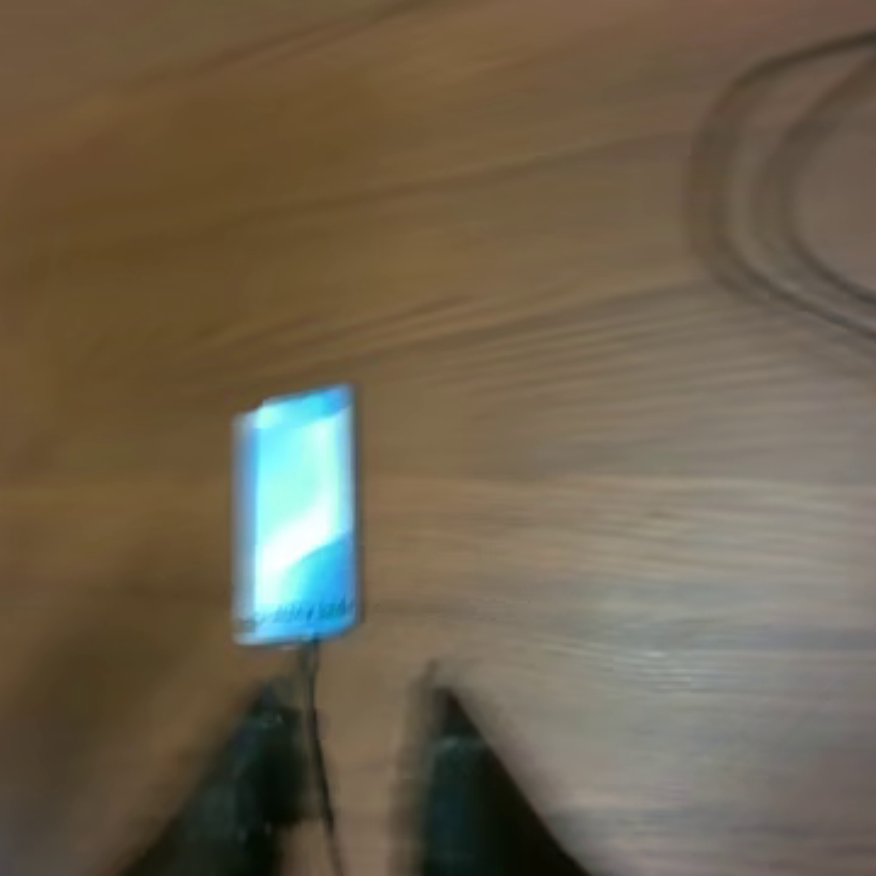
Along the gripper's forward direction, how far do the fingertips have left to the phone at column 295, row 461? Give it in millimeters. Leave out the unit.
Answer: 397
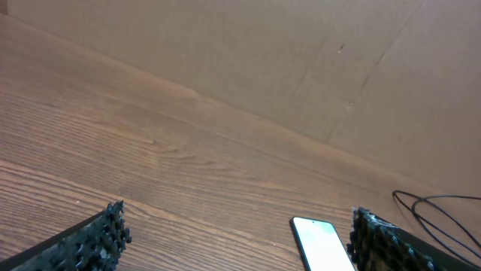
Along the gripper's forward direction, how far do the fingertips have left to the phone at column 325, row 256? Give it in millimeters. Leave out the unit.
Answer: 148
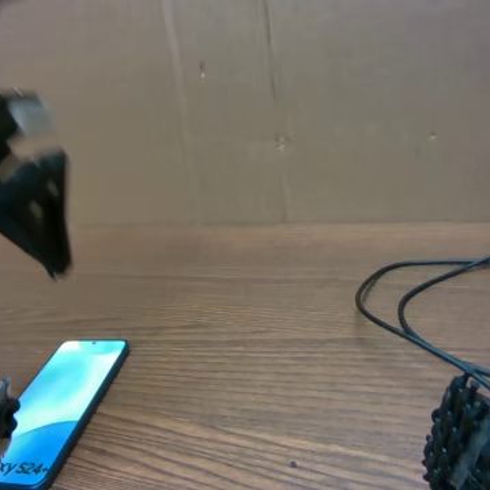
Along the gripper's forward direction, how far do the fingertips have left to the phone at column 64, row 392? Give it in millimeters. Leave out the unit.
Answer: 219
